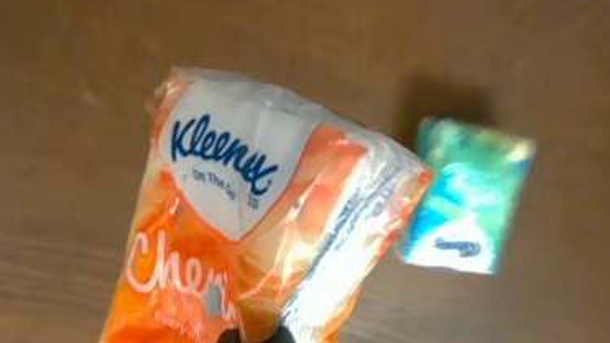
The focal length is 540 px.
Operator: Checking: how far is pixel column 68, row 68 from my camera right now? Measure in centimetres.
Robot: Around 25.0 centimetres.
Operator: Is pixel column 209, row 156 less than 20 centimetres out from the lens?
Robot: Yep.
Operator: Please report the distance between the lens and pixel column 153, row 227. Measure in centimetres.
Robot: Around 10.4 centimetres.
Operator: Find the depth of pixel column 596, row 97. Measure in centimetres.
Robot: Around 31.7 centimetres.
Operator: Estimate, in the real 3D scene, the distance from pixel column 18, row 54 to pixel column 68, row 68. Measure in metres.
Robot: Around 0.023 metres.
